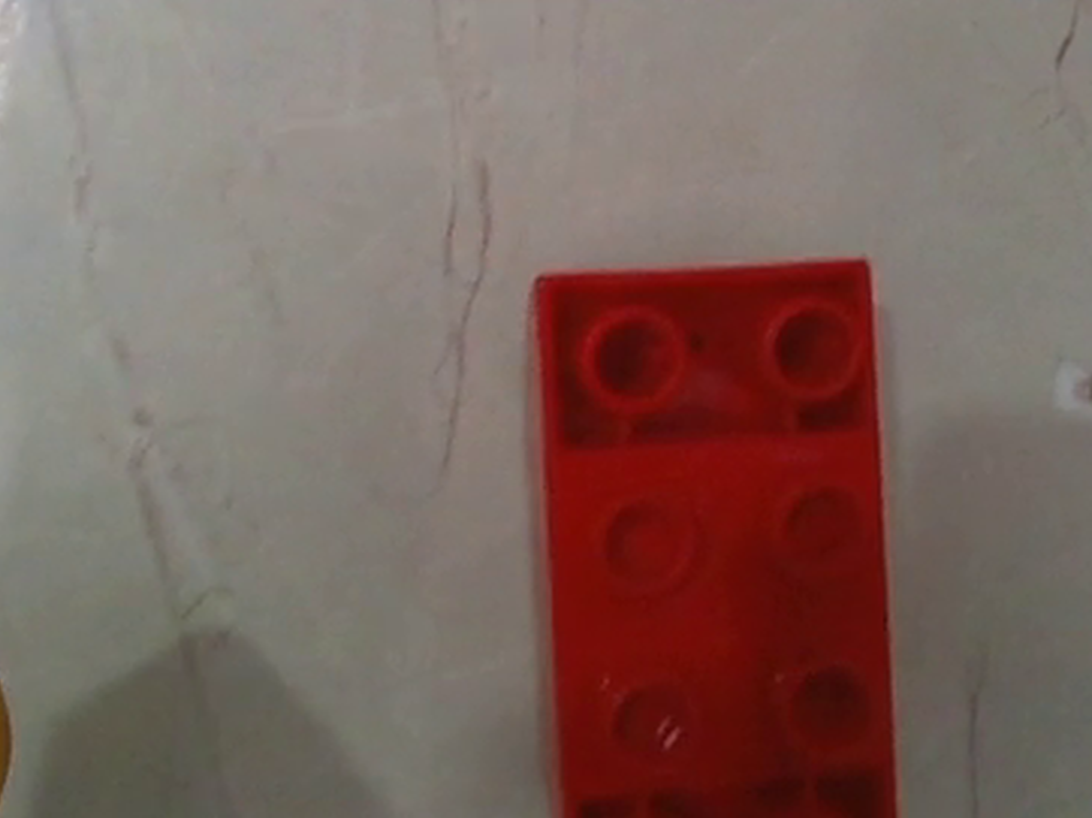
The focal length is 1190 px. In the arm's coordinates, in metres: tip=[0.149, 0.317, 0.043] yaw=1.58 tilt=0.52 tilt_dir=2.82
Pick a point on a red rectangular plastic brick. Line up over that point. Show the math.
Red rectangular plastic brick: pixel (713, 499)
Spot straight below the gripper: (553, 644)
Offset right in the image ≈ 0.014 m
Offset up in the image ≈ 0.013 m
Image right, in the arm's axes = (cos(yaw), sin(yaw)) = (cos(1.58), sin(1.58)) = (-0.009, 1.000)
Image up, in the arm's axes = (-sin(yaw), cos(yaw)) = (-1.000, -0.009)
Move = offset right * image right + offset up * image up = 0.014 * (-0.009, 1.000) + 0.013 * (-1.000, -0.009) = (-0.013, 0.014) m
New position = tip + move = (0.149, 0.317) + (-0.013, 0.014) = (0.136, 0.331) m
Distance to move = sqrt((-0.013)^2 + 0.014^2) = 0.019 m
Lined up already (within 0.02 m)? 0.019 < 0.02, so yes
